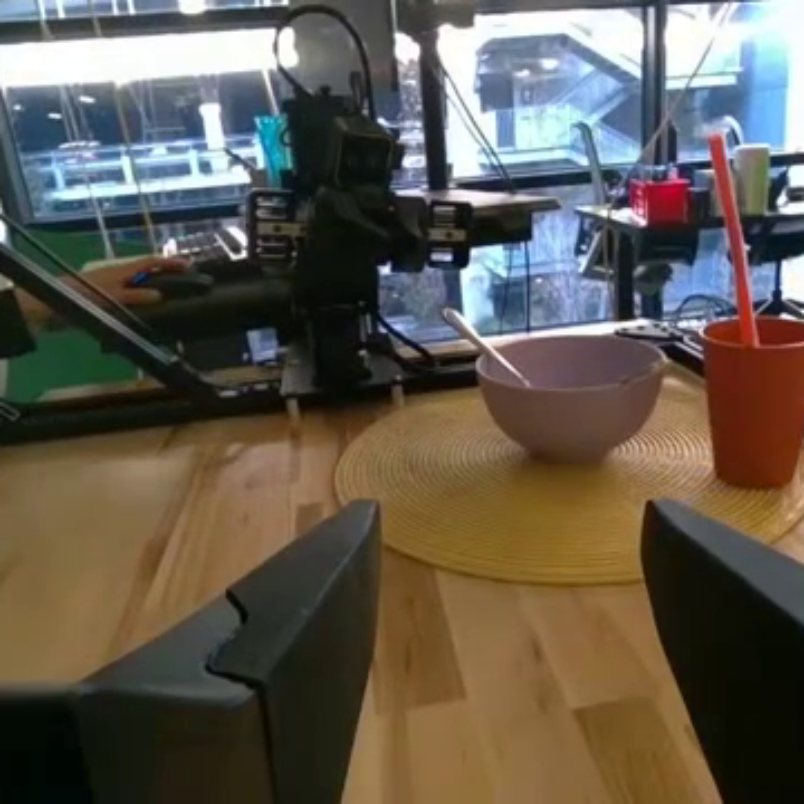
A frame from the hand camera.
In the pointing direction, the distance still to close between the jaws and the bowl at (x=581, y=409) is 38.5 cm.
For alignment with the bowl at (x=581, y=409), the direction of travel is right.
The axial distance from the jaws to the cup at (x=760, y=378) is 35.4 cm.
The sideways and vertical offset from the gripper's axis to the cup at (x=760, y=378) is 18.9 cm right and 9.4 cm down.
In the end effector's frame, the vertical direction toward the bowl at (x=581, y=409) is down.
